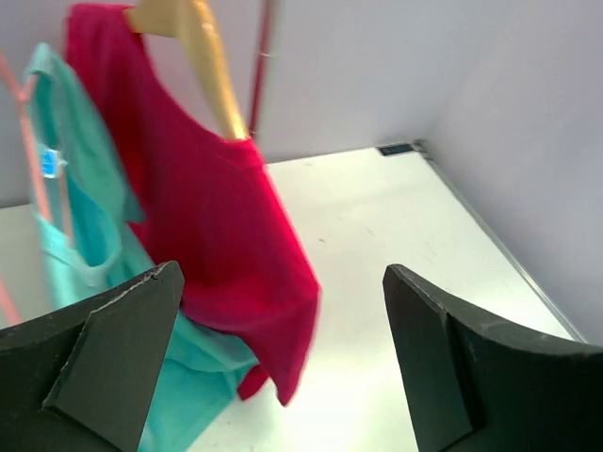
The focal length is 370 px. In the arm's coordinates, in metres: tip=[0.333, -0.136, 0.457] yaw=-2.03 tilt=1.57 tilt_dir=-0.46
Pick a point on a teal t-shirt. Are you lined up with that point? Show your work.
Teal t-shirt: at (205, 363)
Going straight down, the gripper lands at: (213, 446)
Gap right in the picture: about -0.025 m
Gap up in the picture: about 0.089 m
Picture right, in the arm's axes = (cos(yaw), sin(yaw)) = (cos(-2.03), sin(-2.03)) = (-0.443, -0.896)
Picture up, in the arm's axes = (-sin(yaw), cos(yaw)) = (0.896, -0.443)
Move = gap right * picture right + gap up * picture up = -0.025 * (-0.443, -0.896) + 0.089 * (0.896, -0.443) = (0.091, -0.017) m
Target = tip + move = (0.333, -0.136) + (0.091, -0.017) = (0.424, -0.153) m
Length of the move = sqrt(0.091^2 + (-0.017)^2) = 0.093 m
Lined up (within 0.02 m)? 0.093 >= 0.02, so no
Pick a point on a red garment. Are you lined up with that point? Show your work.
Red garment: at (217, 220)
Going straight down, the gripper lands at: (213, 446)
Gap right in the picture: about -0.035 m
Gap up in the picture: about 0.160 m
Picture right, in the arm's axes = (cos(yaw), sin(yaw)) = (cos(-2.03), sin(-2.03)) = (-0.443, -0.896)
Picture up, in the arm's axes = (-sin(yaw), cos(yaw)) = (0.896, -0.443)
Move = gap right * picture right + gap up * picture up = -0.035 * (-0.443, -0.896) + 0.160 * (0.896, -0.443) = (0.159, -0.040) m
Target = tip + move = (0.333, -0.136) + (0.159, -0.040) = (0.492, -0.176) m
Length of the move = sqrt(0.159^2 + (-0.040)^2) = 0.164 m
Lined up (within 0.02 m)? 0.164 >= 0.02, so no
